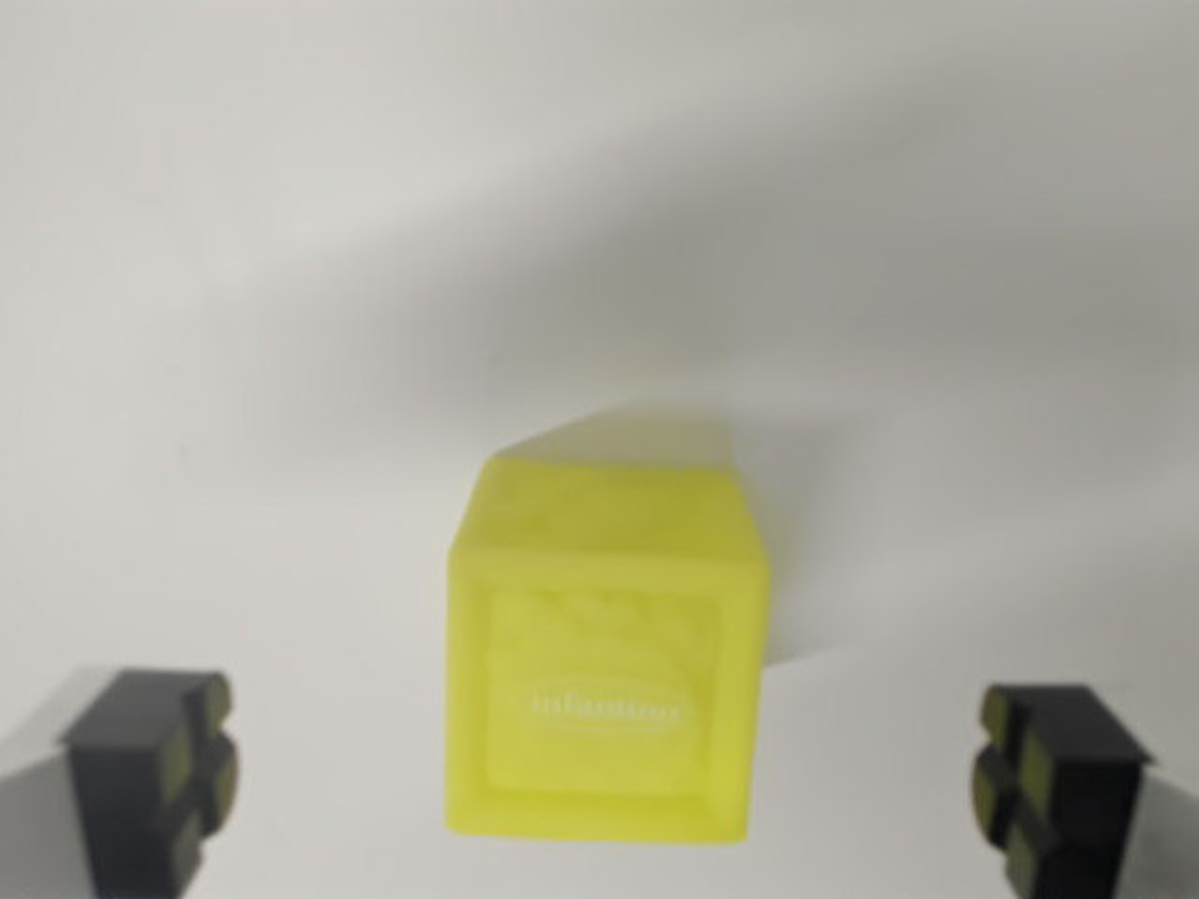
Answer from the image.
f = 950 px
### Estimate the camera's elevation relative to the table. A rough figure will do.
20 cm

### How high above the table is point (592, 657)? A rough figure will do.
5 cm

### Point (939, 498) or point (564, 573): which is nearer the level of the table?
point (939, 498)

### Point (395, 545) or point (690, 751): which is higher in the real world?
point (690, 751)

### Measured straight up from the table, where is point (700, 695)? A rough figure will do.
5 cm

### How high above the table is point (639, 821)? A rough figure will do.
5 cm

